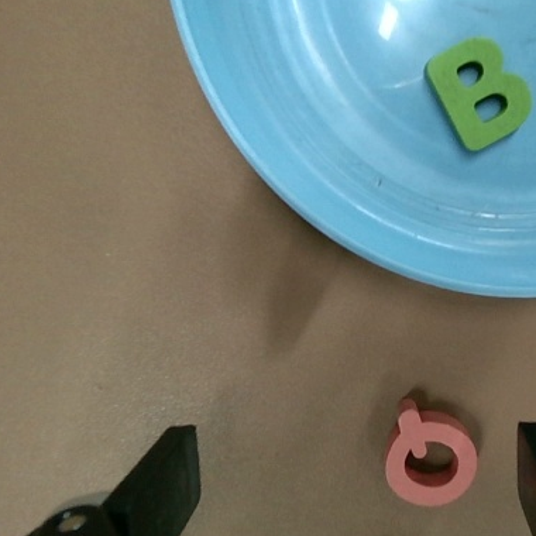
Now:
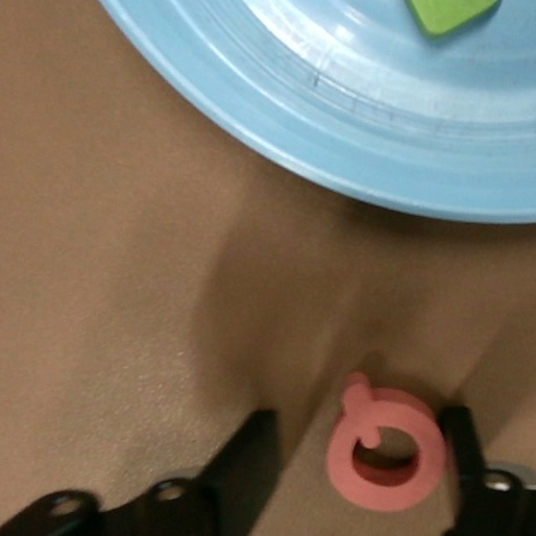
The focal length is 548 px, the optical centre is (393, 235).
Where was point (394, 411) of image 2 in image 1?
[437, 429]
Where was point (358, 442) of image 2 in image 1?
[410, 453]
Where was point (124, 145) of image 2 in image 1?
[229, 228]
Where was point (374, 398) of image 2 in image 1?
[422, 419]
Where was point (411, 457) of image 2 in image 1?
[448, 464]
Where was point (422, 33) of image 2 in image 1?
[462, 148]
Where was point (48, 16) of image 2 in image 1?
[173, 131]
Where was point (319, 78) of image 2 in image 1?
[382, 180]
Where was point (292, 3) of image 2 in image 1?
[362, 123]
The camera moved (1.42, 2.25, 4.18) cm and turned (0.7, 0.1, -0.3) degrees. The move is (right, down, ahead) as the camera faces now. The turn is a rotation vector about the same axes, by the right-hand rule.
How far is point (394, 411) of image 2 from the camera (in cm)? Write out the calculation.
Match in image 1: (437, 429)
Lens distortion: small
With the camera's turn undone = (437, 429) rotated by (-0.7, -0.1, 0.3) degrees = (435, 437)
Shift in x = 435 - 394 = 41 px
Pixels from centre = 435 - 393 = 42 px
Depth = (focal length * move right - pixels from centre * move ahead) / shift = (548 * 1.42 - 42 * 4.18) / 41 = (778.16 - 175.56) / 41 = 602.6 / 41 = 14.7 cm
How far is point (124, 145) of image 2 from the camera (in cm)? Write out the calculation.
Match in image 1: (229, 228)
Lens distortion: small
With the camera's turn undone = (229, 228) rotated by (-0.7, -0.1, 0.3) degrees = (228, 234)
Shift in x = 228 - 124 = 104 px
Pixels from centre = 228 - 393 = -165 px
Depth = (focal length * move right - pixels from centre * move ahead) / shift = (548 * 1.42 - (-165) * 4.18) / 104 = (778.16 - (-689.7)) / 104 = 1467.86 / 104 = 14.1 cm
